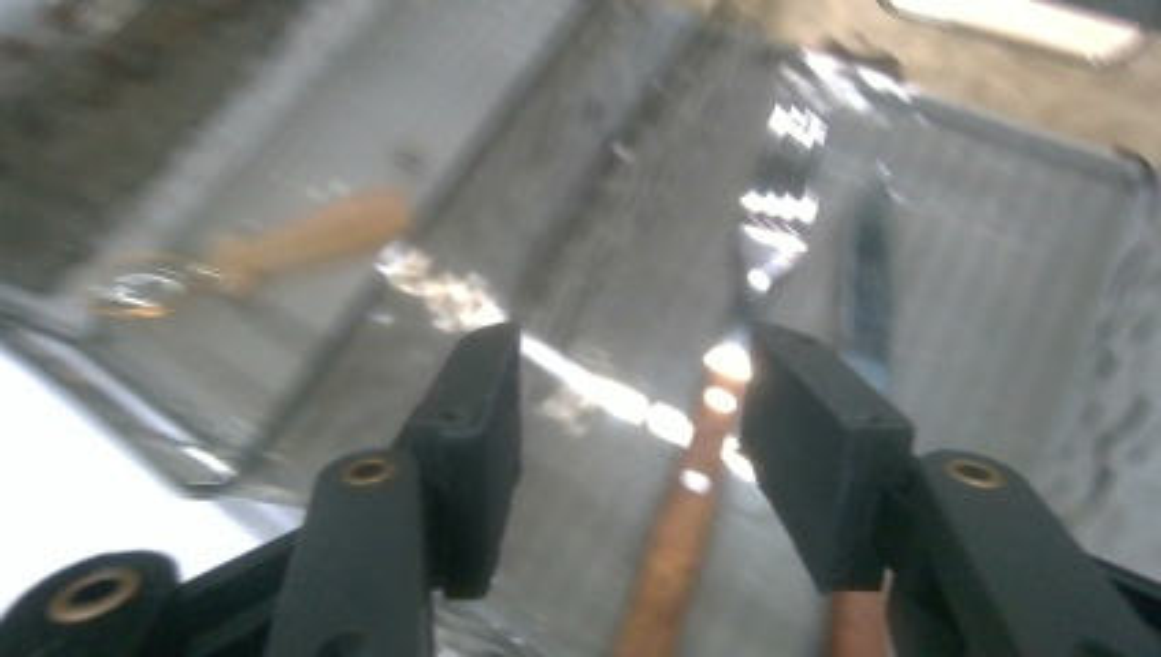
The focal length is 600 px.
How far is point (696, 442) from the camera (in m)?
0.200
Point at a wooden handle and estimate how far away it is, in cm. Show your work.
Position in the image: (365, 220)
Endpoints: (214, 271), (407, 207)
Apparent size = sqrt((407 - 214)^2 + (271 - 207)^2) = 203 px
Real size ≈ 8.0 cm
Distance = focal length * real size / apparent size = 600 * 8.0 / 203 = 23.6 cm
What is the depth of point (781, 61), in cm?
25.5
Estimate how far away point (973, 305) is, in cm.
20.7
